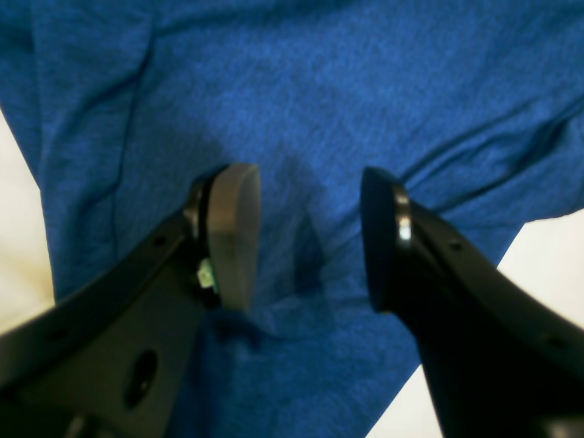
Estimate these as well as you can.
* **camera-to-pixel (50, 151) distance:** 16.2 cm
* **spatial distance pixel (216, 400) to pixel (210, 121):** 15.6 cm
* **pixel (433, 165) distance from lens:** 18.8 cm
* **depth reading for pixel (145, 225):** 17.7 cm
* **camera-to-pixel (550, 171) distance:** 17.6 cm
